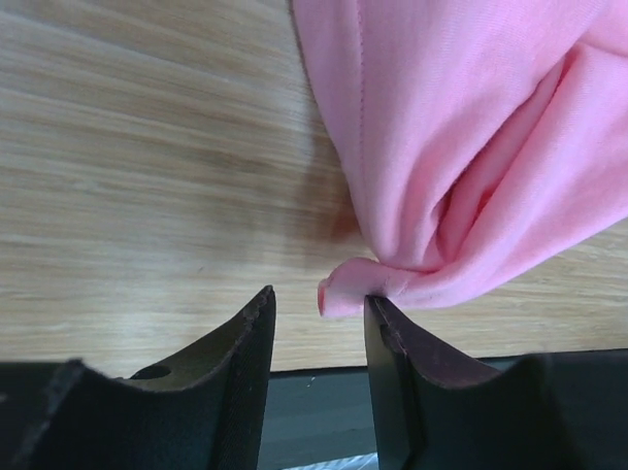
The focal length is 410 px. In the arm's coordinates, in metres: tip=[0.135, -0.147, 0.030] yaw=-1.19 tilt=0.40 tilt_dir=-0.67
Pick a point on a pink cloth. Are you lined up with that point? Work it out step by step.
Pink cloth: at (493, 124)
Going straight down, the gripper lands at: (318, 292)
Offset right in the image ≈ 0.056 m
Offset up in the image ≈ 0.059 m
Image right, in the arm's axes = (cos(yaw), sin(yaw)) = (cos(-1.19), sin(-1.19)) = (0.372, -0.928)
Image up, in the arm's axes = (-sin(yaw), cos(yaw)) = (0.928, 0.372)
Move = offset right · image right + offset up · image up = 0.056 · (0.372, -0.928) + 0.059 · (0.928, 0.372) = (0.076, -0.030) m
Goal = tip + move = (0.135, -0.147) + (0.076, -0.030) = (0.211, -0.177) m
Length of the move = √(0.076² + (-0.030)²) = 0.082 m
Lined up (within 0.02 m)? 0.082 ≥ 0.02, so no
